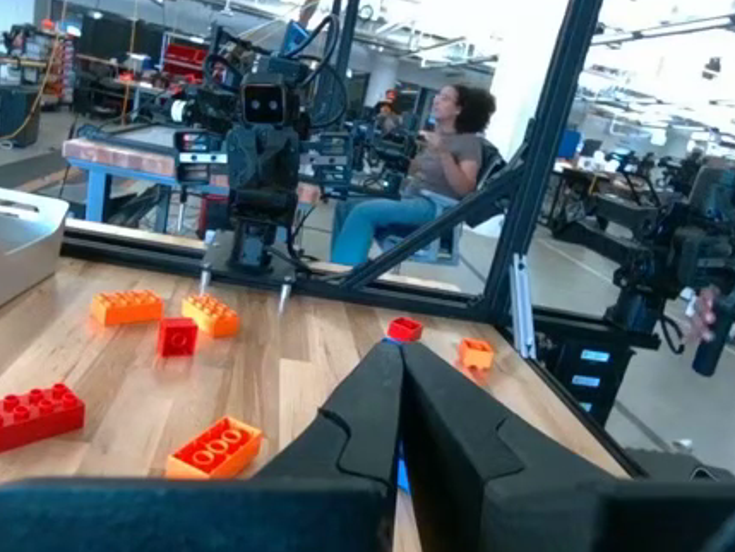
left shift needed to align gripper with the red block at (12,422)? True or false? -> true
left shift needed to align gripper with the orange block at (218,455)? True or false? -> true
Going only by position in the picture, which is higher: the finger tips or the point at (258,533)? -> the finger tips
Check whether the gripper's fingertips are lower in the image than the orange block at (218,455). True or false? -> false
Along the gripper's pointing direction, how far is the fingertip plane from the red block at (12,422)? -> 20.9 centimeters
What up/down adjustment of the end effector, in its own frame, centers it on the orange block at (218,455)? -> 18.6 centimeters down
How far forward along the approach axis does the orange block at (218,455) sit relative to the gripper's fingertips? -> 21.2 centimeters
